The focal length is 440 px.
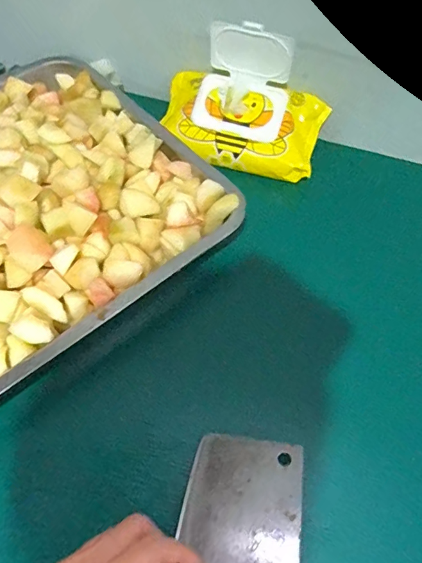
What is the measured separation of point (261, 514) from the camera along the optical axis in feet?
0.982

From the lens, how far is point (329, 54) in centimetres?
46.6

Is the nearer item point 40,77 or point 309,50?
point 309,50

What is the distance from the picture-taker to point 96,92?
0.490 meters

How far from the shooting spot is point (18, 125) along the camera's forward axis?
42.0cm

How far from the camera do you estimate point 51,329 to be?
0.351m

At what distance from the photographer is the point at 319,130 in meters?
0.493

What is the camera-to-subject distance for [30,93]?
1.638 feet

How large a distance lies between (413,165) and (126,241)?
32.9cm

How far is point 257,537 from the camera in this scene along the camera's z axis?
0.954 feet

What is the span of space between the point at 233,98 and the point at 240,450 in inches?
14.00

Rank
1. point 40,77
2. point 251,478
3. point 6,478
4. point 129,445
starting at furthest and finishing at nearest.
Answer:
point 40,77 > point 129,445 > point 6,478 > point 251,478

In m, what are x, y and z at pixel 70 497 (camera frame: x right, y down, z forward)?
(-0.124, 0.190, 0.383)

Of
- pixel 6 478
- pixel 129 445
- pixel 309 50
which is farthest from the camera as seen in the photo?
pixel 309 50

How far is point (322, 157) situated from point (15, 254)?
338 mm

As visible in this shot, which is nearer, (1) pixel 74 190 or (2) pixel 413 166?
(1) pixel 74 190

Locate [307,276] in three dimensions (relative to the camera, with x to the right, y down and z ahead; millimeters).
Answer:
(106, -5, 479)

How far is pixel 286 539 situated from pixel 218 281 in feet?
0.790

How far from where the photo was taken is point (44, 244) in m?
0.370

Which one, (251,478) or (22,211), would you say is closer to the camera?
(251,478)

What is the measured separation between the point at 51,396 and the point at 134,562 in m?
0.178

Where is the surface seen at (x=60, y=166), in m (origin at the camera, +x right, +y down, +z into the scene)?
(-0.143, -0.109, 0.414)

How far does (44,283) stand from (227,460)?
199mm
